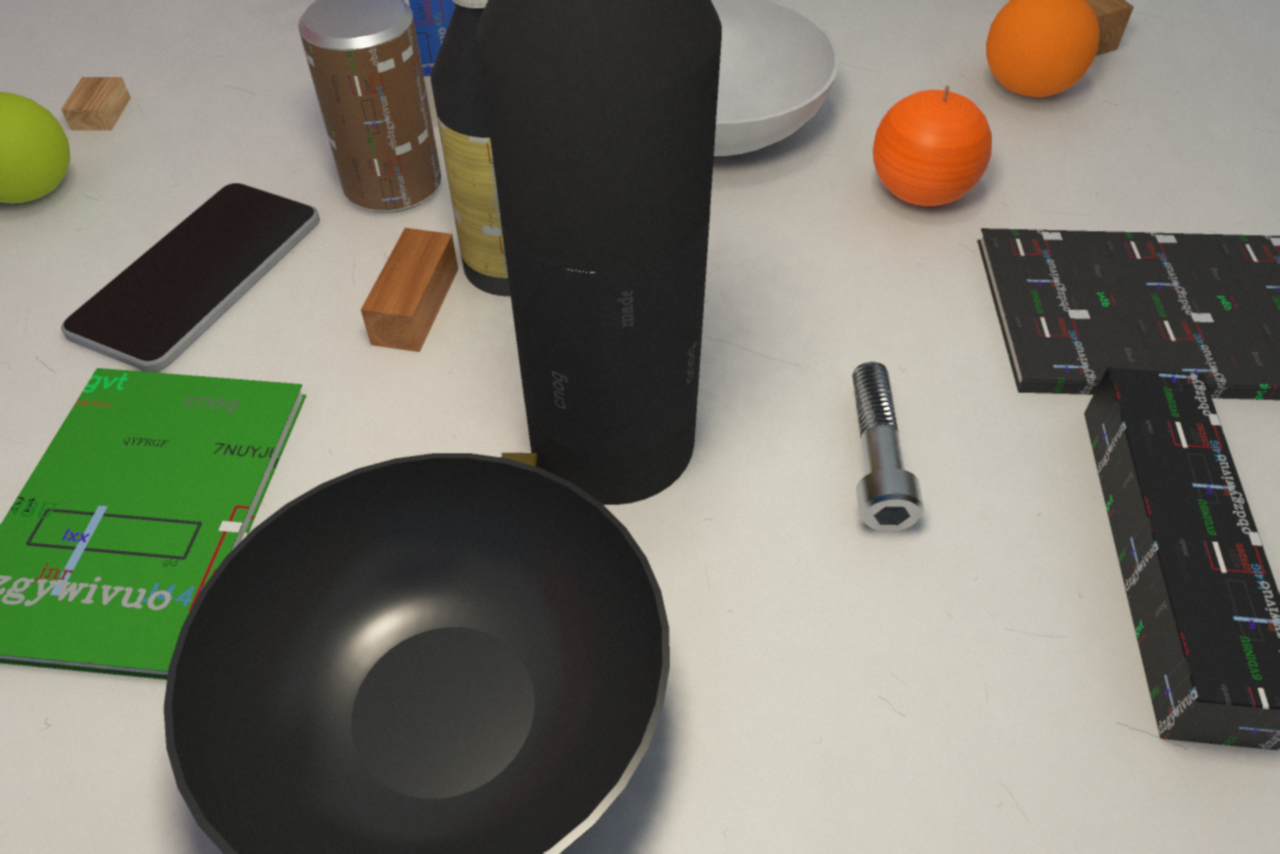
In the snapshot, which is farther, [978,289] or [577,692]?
[978,289]

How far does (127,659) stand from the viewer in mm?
447

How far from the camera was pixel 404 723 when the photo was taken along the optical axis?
1.425 feet

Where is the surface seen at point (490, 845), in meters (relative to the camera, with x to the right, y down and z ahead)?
(-0.058, 0.161, 0.390)

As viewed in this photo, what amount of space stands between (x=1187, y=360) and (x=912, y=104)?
0.731 ft

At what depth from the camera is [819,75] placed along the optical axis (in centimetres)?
71.3

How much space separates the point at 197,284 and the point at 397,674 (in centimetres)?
29.7

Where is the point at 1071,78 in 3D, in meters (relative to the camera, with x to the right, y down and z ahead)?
(0.307, -0.248, 0.719)

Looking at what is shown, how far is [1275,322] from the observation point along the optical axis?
584mm

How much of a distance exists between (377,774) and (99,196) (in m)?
0.466

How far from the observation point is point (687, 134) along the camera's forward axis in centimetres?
36.2

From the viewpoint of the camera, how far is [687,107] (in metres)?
0.353

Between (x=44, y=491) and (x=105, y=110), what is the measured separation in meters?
0.340

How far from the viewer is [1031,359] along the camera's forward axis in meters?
0.565

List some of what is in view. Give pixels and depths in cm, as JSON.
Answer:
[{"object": "block", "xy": [410, 290], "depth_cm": 57.5}, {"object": "can", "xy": [373, 100], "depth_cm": 59.8}]

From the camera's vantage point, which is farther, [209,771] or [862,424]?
[862,424]

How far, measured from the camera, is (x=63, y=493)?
19.90 inches

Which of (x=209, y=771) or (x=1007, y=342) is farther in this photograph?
(x=1007, y=342)
